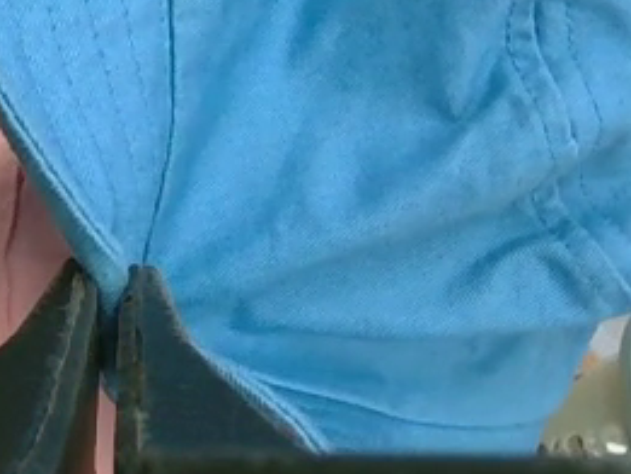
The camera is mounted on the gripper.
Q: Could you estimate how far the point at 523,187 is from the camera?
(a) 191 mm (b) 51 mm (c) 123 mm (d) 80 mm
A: a
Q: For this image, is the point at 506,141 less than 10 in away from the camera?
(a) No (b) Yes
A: b
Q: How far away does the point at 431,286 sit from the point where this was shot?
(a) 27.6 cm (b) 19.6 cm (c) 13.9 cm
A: b
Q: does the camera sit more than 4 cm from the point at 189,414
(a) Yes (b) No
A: a
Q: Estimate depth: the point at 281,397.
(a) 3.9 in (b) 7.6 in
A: b
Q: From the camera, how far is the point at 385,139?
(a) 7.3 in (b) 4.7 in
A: a
